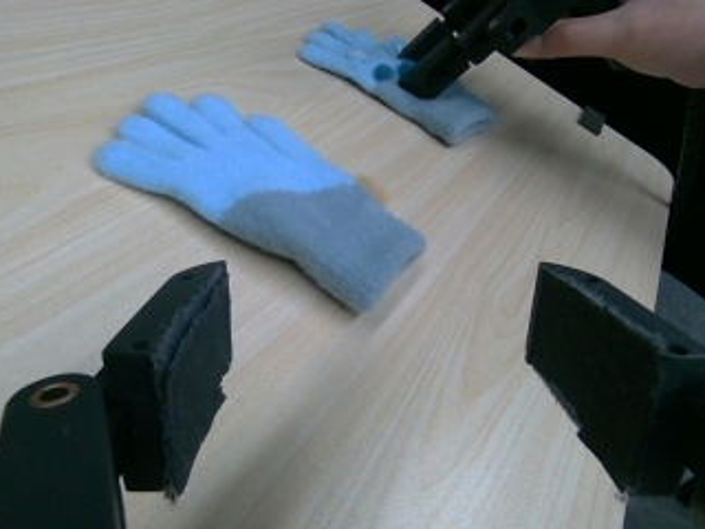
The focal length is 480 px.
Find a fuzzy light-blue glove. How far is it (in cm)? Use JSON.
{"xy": [228, 162], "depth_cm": 20.0}
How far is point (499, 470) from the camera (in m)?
0.164
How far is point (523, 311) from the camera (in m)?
0.221
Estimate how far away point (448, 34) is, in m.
0.296
